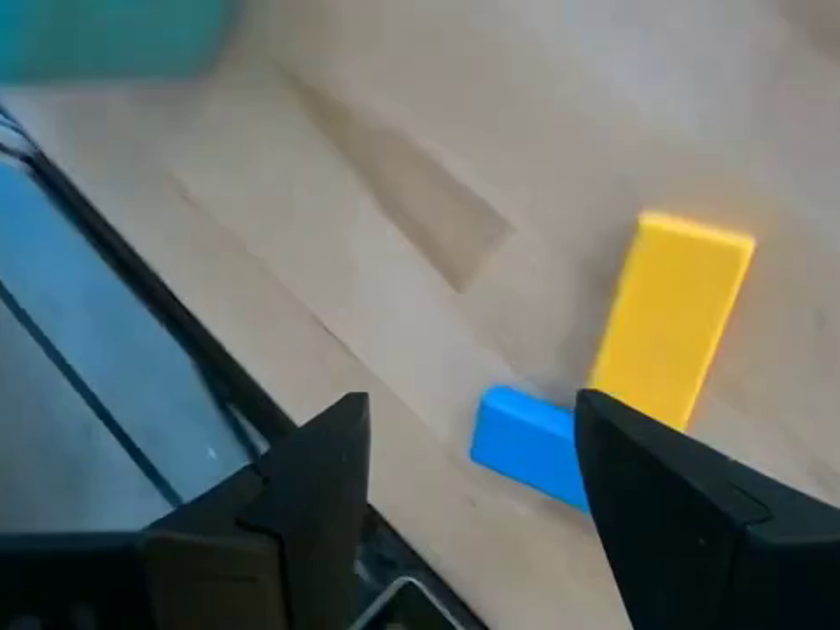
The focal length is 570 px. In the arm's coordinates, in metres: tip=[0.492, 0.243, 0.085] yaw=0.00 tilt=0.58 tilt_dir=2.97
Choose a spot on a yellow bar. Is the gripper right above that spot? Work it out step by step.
Yellow bar: at (672, 315)
Where the gripper would land: (602, 320)
Offset right in the image ~ 0.022 m
Offset up in the image ~ 0.008 m
Image right, in the arm's axes = (cos(yaw), sin(yaw)) = (cos(0.00), sin(0.00)) = (1.000, 0.000)
Image up, in the arm's axes = (-sin(yaw), cos(yaw)) = (0.000, 1.000)
Move = offset right * image right + offset up * image up = 0.022 * (1.000, 0.000) + 0.008 * (0.000, 1.000) = (0.022, 0.008) m
Target = tip + move = (0.492, 0.243) + (0.022, 0.008) = (0.514, 0.251) m
Distance to move = sqrt(0.022**2 + 0.008**2) = 0.023 m
Lined up (within 0.02 m)? 0.023 >= 0.02, so no
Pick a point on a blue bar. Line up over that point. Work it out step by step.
Blue bar: at (529, 443)
Where the gripper would land: (602, 320)
Offset right in the image ~ -0.016 m
Offset up in the image ~ -0.039 m
Image right, in the arm's axes = (cos(yaw), sin(yaw)) = (cos(0.00), sin(0.00)) = (1.000, 0.000)
Image up, in the arm's axes = (-sin(yaw), cos(yaw)) = (0.000, 1.000)
Move = offset right * image right + offset up * image up = -0.016 * (1.000, 0.000) + (-0.039) * (0.000, 1.000) = (-0.016, -0.039) m
Target = tip + move = (0.492, 0.243) + (-0.016, -0.039) = (0.476, 0.204) m
Distance to move = sqrt((-0.016)**2 + (-0.039)**2) = 0.042 m
Lined up before the move (within 0.02 m)? 0.042 >= 0.02, so no
